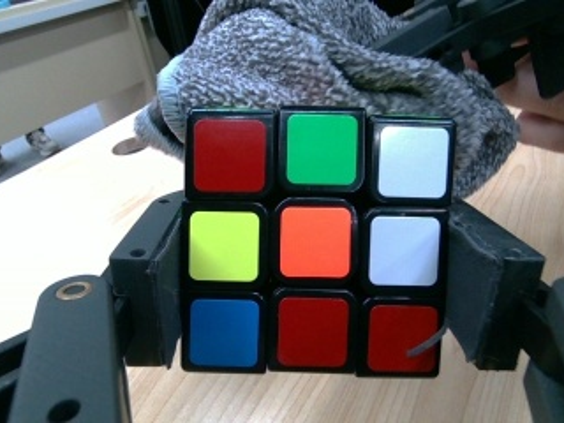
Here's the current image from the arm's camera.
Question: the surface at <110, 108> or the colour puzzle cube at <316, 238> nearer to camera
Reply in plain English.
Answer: Between the surface at <110, 108> and the colour puzzle cube at <316, 238>, the lens is nearest to the colour puzzle cube at <316, 238>.

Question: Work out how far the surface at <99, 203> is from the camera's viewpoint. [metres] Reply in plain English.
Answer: The range from the camera to the surface at <99, 203> is 0.356 metres.

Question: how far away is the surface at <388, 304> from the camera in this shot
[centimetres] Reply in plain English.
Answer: From the lens, the surface at <388, 304> is about 8.7 centimetres away.

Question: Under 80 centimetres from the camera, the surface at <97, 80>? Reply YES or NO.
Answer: NO.

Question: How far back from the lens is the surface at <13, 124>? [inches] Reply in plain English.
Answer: The surface at <13, 124> lies at roughly 53.9 inches from the camera.

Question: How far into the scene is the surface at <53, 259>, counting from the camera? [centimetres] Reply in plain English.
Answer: The z-distance from the camera to the surface at <53, 259> is 29.7 centimetres.

